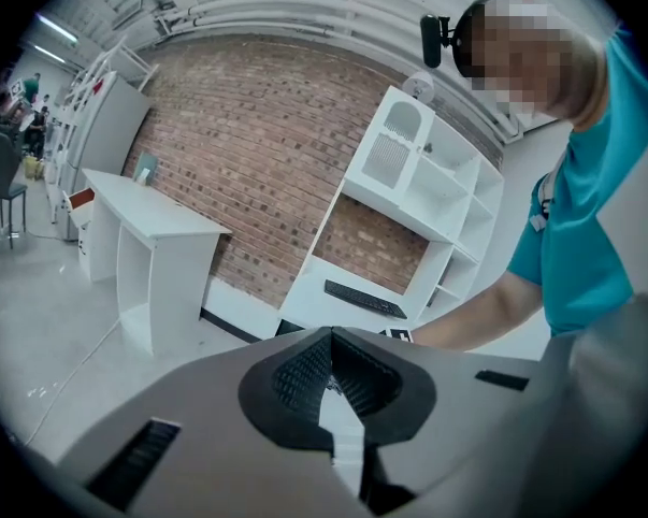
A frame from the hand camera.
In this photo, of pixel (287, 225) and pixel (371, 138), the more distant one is pixel (287, 225).
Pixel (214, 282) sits 1.092 m from the camera.
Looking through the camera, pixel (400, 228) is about 1.046 m away.
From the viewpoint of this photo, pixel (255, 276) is 1.104 m away.
